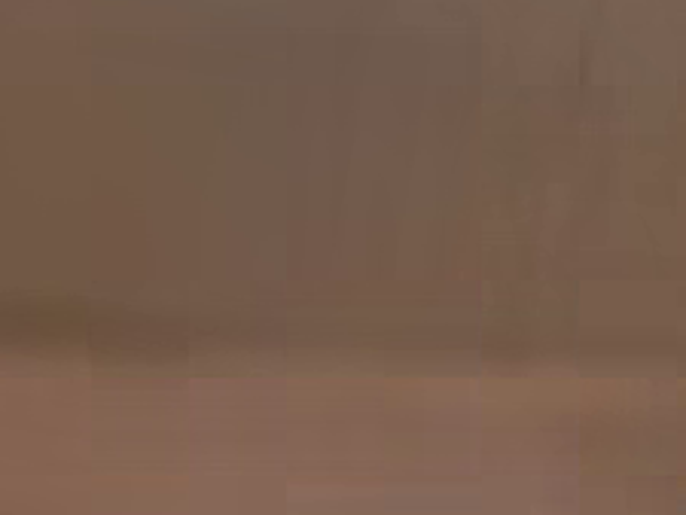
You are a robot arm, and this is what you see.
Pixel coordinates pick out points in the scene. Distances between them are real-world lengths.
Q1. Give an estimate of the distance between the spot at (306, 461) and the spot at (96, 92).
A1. Approximately 248 millimeters.

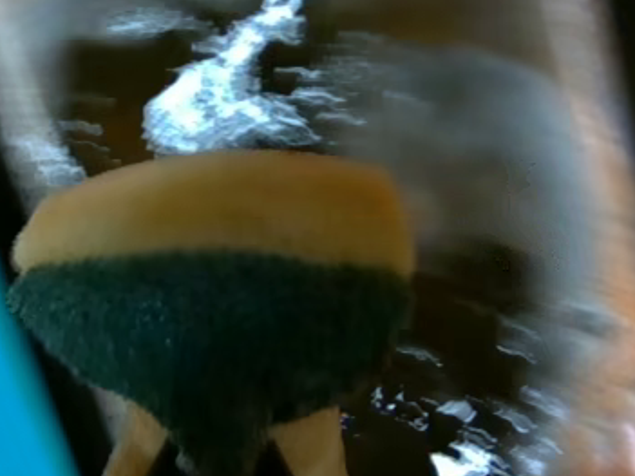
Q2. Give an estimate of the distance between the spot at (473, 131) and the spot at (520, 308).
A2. Approximately 58 millimeters.

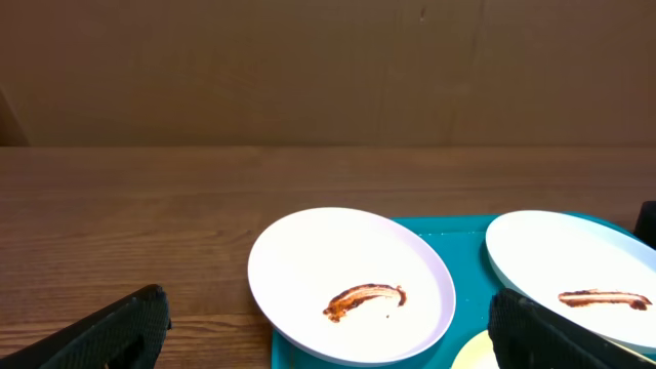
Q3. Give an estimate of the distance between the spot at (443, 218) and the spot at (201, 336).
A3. Approximately 294 millimeters.

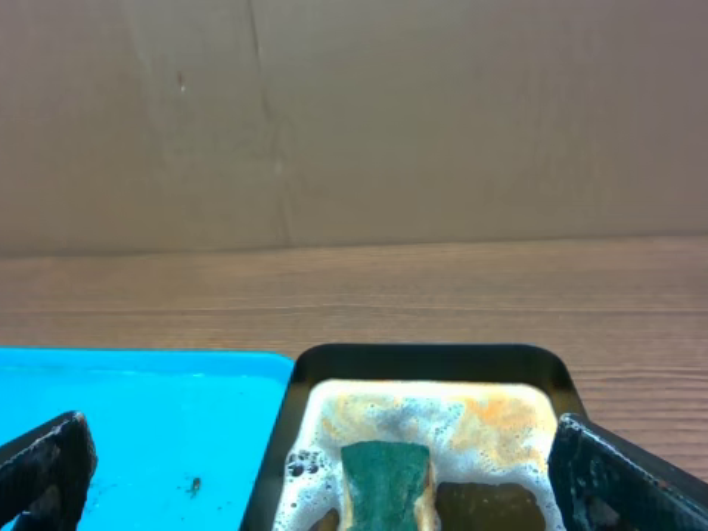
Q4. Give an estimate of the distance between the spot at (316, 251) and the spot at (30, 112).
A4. Approximately 426 millimeters.

